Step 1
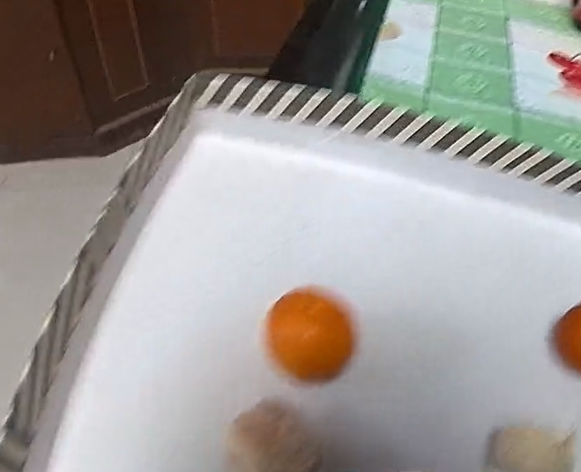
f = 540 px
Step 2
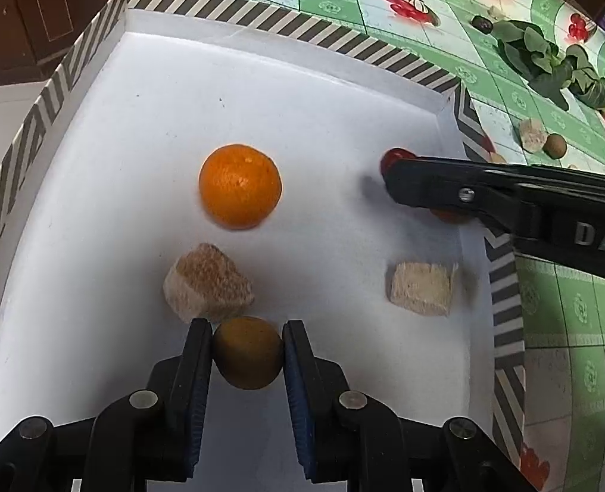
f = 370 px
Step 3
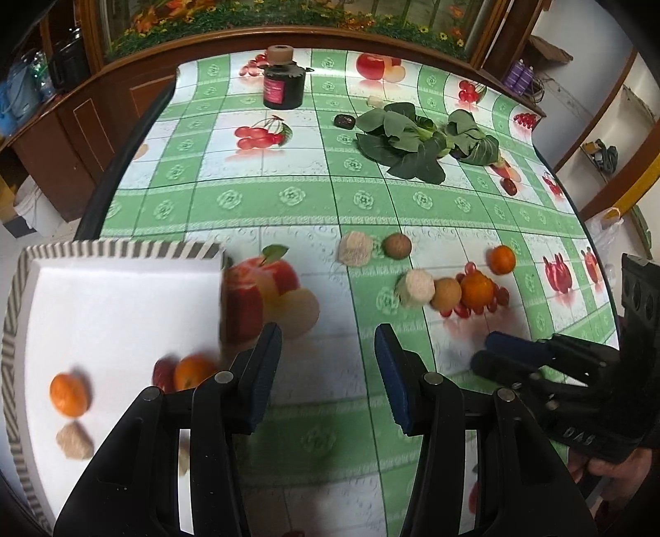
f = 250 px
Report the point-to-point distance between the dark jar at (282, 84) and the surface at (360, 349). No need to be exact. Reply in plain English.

Measured in 3D, the distance from the dark jar at (282, 84) to the surface at (360, 349) is 317 mm.

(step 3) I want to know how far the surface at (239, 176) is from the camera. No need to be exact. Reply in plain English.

Measured from the camera, the surface at (239, 176) is 231 mm away.

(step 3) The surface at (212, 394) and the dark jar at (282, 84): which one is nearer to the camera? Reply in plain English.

Depth-wise, of the surface at (212, 394) and the dark jar at (282, 84), the nearer is the surface at (212, 394).

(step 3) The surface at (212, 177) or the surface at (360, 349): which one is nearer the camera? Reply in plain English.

The nearer to the camera, of the surface at (212, 177) and the surface at (360, 349), is the surface at (360, 349).

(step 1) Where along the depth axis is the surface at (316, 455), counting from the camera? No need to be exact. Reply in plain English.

The surface at (316, 455) has a depth from the camera of 172 mm.

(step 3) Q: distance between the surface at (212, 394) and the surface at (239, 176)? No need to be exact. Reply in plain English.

The vector from the surface at (212, 394) to the surface at (239, 176) has a length of 216 mm.

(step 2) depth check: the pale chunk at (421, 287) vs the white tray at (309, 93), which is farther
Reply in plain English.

Of the pale chunk at (421, 287) and the white tray at (309, 93), the more distant from the viewpoint is the white tray.

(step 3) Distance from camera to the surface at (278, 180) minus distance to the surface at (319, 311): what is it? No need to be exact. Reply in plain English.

Relative to the surface at (319, 311), the surface at (278, 180) is further back by 50 mm.

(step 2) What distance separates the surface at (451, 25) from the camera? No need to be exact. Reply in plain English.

From the lens, the surface at (451, 25) is about 335 mm away.

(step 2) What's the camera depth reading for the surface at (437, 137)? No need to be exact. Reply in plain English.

The surface at (437, 137) sits 231 mm from the camera.

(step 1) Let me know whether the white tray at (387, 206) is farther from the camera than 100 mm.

yes

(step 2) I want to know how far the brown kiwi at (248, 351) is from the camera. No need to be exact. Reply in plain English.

From the lens, the brown kiwi at (248, 351) is about 109 mm away.

